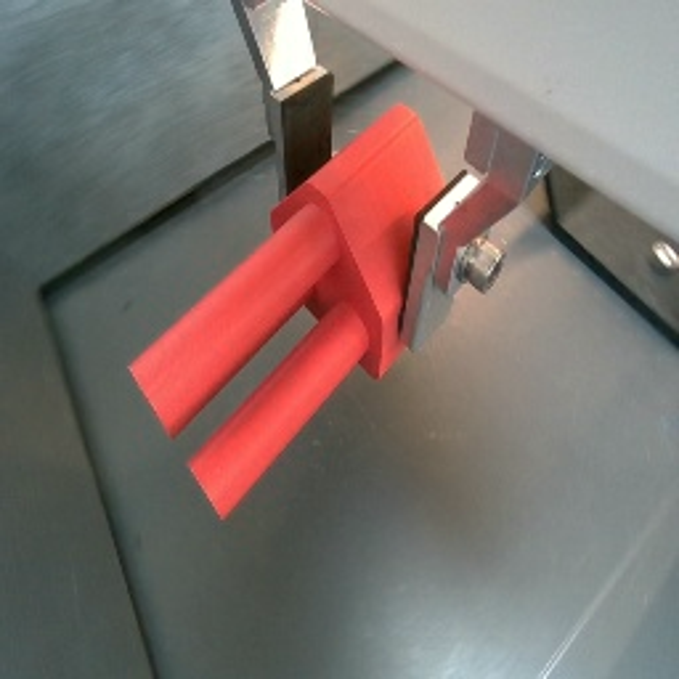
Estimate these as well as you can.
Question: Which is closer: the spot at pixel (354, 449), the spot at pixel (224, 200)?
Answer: the spot at pixel (354, 449)

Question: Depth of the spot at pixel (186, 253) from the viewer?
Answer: 24.2 centimeters

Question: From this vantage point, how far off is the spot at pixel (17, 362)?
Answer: 18.8 centimeters

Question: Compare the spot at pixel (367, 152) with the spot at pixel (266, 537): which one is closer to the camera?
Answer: the spot at pixel (367, 152)

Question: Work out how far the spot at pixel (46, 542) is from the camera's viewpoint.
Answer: 15.0 centimeters

